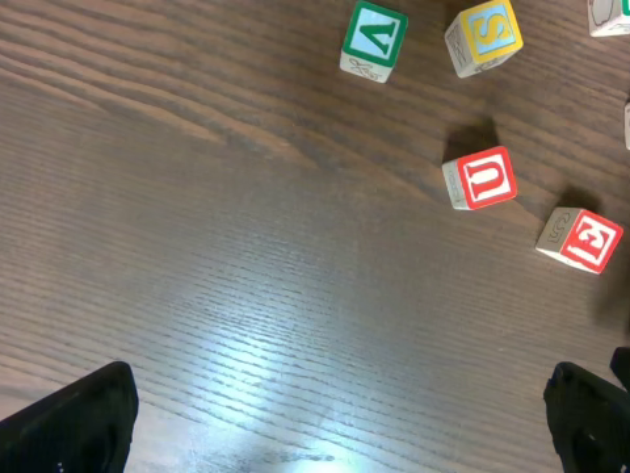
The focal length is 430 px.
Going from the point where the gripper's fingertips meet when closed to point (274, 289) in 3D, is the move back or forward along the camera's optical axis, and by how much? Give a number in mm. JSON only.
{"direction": "forward", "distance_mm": 179}

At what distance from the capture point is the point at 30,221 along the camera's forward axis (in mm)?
274

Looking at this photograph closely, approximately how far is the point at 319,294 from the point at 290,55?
5.90 inches

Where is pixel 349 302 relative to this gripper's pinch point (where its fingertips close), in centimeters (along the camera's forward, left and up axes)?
(17.9, -1.8, -0.9)

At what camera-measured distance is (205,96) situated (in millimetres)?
266

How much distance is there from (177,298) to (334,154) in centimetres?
13.5

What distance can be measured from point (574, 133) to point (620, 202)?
0.055 metres

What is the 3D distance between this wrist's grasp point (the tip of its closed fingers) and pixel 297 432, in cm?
21.0

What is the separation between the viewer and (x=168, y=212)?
27.2 centimetres

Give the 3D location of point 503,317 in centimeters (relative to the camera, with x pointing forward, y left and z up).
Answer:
(27.3, -12.4, -5.3)

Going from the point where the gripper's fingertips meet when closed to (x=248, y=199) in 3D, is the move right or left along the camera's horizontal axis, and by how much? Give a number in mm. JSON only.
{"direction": "left", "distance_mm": 45}

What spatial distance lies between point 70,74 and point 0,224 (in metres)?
0.103

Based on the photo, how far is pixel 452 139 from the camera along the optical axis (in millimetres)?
264

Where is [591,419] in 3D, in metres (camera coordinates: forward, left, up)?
(0.072, -0.049, -0.032)

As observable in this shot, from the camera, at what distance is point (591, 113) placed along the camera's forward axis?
261 mm

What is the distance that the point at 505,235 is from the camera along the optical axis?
0.268 m

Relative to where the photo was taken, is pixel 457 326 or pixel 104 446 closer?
pixel 104 446

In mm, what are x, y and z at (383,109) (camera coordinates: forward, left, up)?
(264, -43, 79)

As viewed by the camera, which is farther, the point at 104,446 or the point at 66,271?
the point at 66,271

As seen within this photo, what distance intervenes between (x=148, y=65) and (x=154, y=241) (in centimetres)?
10.8

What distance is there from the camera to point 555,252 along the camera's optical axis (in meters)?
0.245

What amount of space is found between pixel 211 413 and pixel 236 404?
0.057ft

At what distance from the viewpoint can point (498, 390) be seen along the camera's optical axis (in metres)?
0.277

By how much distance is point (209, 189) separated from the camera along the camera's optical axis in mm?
270
